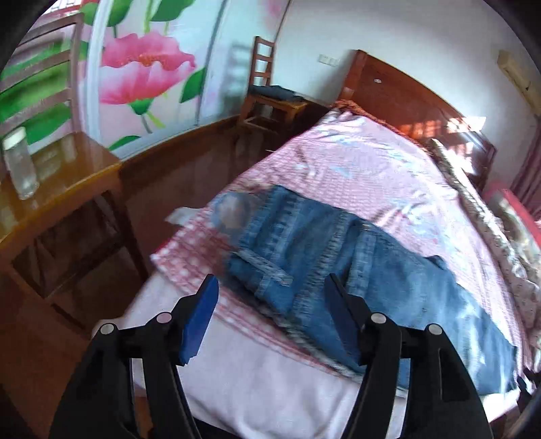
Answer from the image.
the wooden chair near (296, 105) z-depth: 1.175 metres
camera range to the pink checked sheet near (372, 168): 0.535 metres
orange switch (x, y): Not in the image
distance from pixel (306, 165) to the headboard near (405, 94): 1.752 metres
